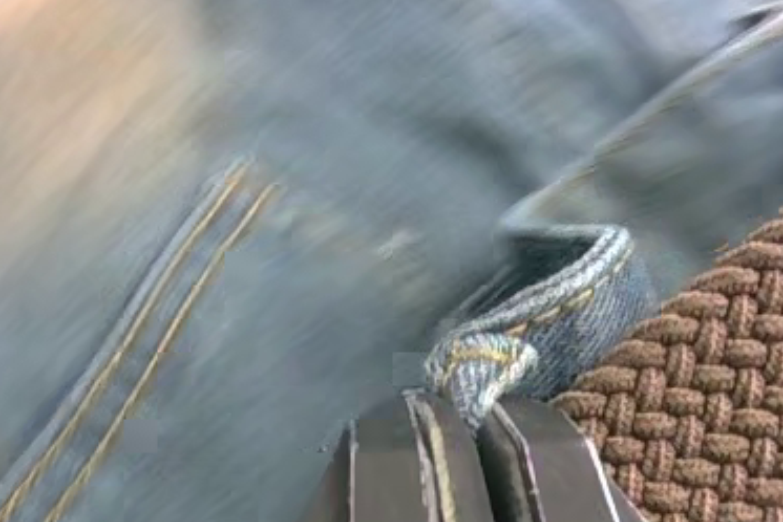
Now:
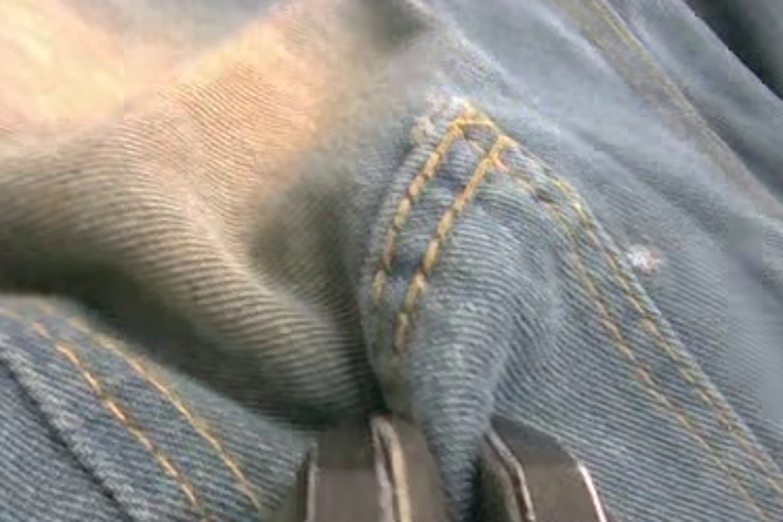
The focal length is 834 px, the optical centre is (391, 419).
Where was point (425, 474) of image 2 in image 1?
moved
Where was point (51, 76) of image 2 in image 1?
out of view
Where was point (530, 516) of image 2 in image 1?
moved
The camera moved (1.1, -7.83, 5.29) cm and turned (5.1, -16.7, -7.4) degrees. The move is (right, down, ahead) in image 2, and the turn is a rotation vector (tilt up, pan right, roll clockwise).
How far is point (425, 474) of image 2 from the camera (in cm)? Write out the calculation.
Match in image 1: it moved, so can't triangulate
Estimated depth ≈ 7.6 cm
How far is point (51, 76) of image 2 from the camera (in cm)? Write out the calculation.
Match in image 1: out of view, so can't triangulate
Estimated depth ≈ 11.8 cm
